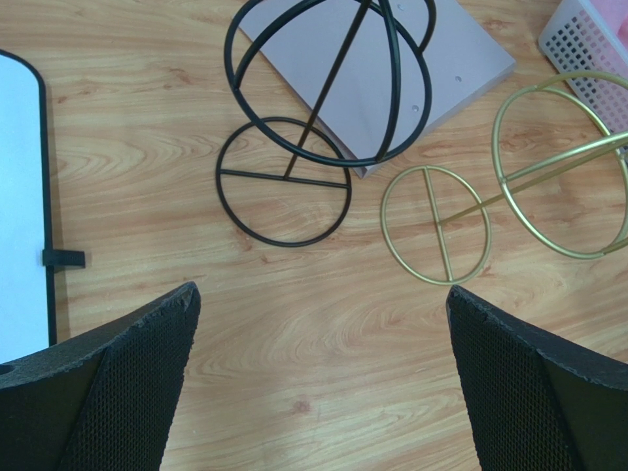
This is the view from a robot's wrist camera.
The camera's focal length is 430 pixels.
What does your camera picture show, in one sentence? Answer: It shows a black and a gold wire stand on a wood-grain surface, with a flat grey object, part of a basket and a dark-edged pale panel around them.
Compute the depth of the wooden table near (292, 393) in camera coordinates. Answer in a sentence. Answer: It's roughly 39.1 centimeters from the lens.
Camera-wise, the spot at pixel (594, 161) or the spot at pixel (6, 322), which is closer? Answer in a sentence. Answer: The nearer one is the spot at pixel (6, 322).
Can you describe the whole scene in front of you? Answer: I'm looking down at a light wood-grain surface with two wire stands on it, one black and one gold, each with a round base and curved rings on top. Behind the black stand lies a flat grey panel or box, and part of a perforated plastic basket shows in the top right corner. A pale panel with a dark edge is at the left, and two dark gripper fingers reach in from the bottom corners.
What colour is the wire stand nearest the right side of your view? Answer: Gold
